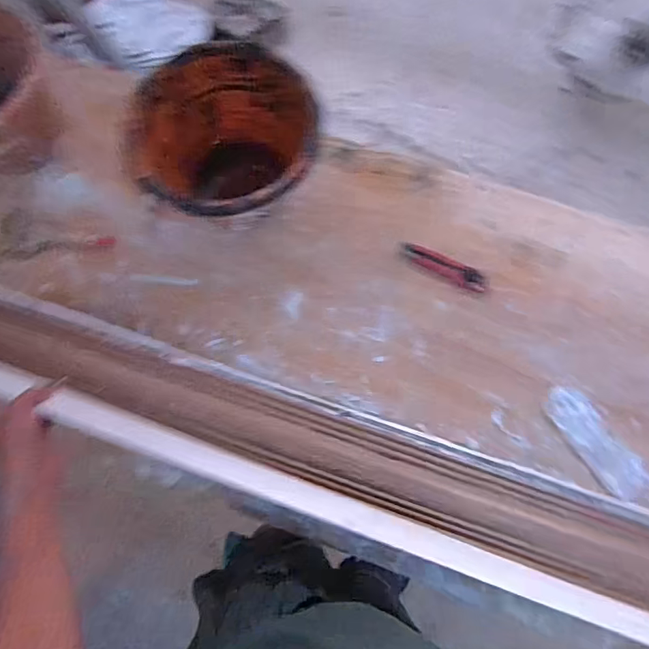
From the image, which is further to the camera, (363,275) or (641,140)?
(641,140)

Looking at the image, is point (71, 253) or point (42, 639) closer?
point (42, 639)

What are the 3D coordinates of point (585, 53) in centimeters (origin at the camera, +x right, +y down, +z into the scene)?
(100.6, -104.3, 182.5)

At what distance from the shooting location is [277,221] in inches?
28.30

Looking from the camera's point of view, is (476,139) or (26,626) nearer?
(26,626)

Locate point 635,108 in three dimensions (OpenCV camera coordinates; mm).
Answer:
(1089, -756, 1663)

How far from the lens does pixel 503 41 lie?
1691 millimetres

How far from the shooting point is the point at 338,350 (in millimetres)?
719

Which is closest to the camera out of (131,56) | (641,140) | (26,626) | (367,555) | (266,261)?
(26,626)

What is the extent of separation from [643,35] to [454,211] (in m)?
1.558

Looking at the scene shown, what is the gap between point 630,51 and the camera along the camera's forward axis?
1723 mm

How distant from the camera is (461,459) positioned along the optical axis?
62.1 centimetres

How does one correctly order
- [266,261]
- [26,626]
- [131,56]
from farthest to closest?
1. [131,56]
2. [266,261]
3. [26,626]

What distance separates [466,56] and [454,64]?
47 mm

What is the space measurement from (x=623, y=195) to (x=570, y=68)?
19.35 inches

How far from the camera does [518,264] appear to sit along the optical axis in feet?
2.329

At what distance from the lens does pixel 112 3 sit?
131.8 cm

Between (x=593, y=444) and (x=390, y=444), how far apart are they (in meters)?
0.295

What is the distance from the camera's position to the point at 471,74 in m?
1.739

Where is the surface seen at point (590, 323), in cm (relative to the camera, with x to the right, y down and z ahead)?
(39.2, -0.2, 70.1)

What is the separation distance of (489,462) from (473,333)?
19.1 centimetres

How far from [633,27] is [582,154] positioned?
1.550 ft

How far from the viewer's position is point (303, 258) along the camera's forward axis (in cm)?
72.5
